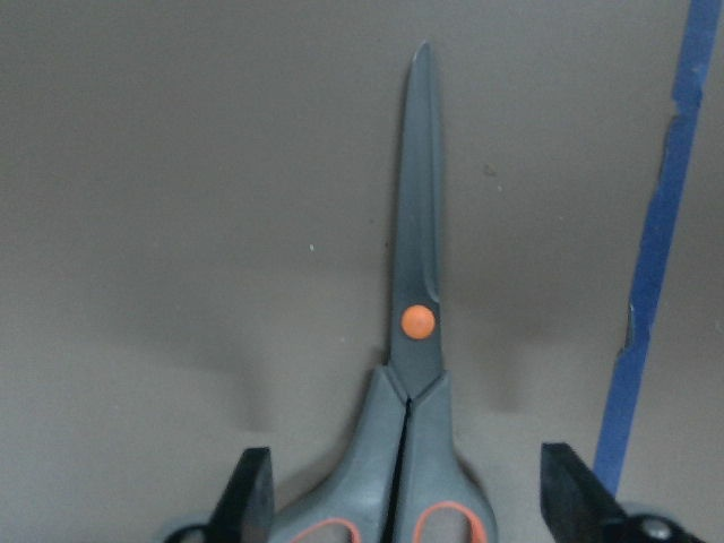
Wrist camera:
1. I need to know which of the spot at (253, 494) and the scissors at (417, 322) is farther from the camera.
scissors at (417, 322)
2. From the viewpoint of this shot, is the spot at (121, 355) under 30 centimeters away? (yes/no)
Yes
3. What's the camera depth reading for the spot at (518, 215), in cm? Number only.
16.2
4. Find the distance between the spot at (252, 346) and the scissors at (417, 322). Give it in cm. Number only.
5.1
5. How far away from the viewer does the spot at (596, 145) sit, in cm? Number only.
16.1
